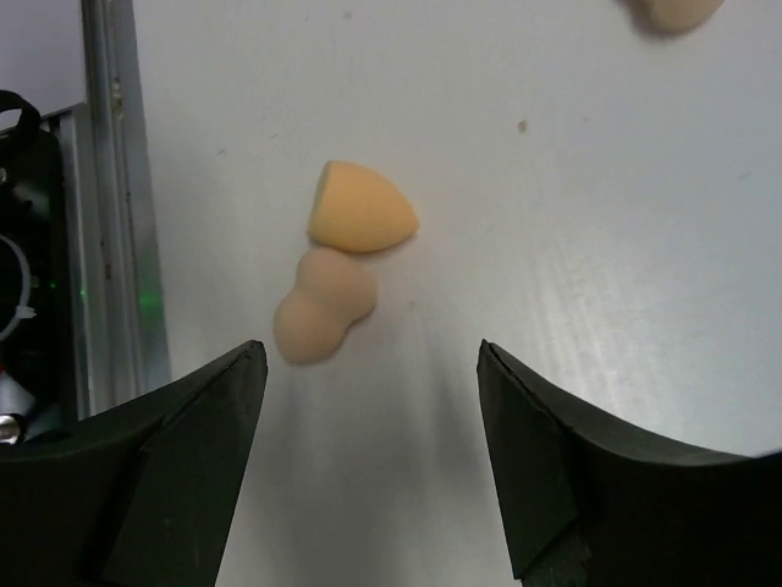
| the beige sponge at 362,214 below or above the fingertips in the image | above |
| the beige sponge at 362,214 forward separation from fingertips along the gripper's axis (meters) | 0.086 |
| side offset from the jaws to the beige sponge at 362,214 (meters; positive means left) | +0.007 |
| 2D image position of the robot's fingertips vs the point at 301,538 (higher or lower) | higher |
